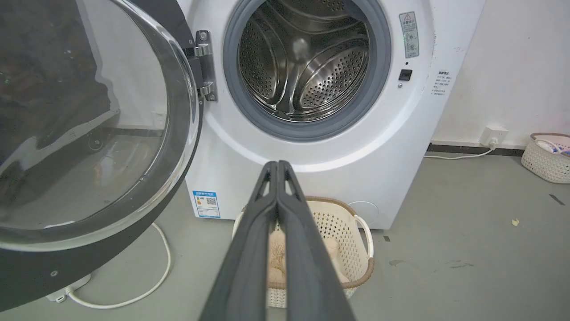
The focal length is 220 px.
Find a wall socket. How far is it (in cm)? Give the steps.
Location: (493, 132)
Opposite edges: (483, 131), (502, 141)
Size in the image = √((502 − 483)² + (141 − 131)²) = 21 px
True size ≈ 10.6 cm
Depth = focal length × true size ÷ size in the image = 220 × 10.6 ÷ 21 = 111.0 cm
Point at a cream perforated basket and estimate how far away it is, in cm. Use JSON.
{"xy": [335, 216], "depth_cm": 60.5}
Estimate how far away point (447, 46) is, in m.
0.39
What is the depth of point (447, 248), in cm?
65.0
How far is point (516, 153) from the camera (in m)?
1.09
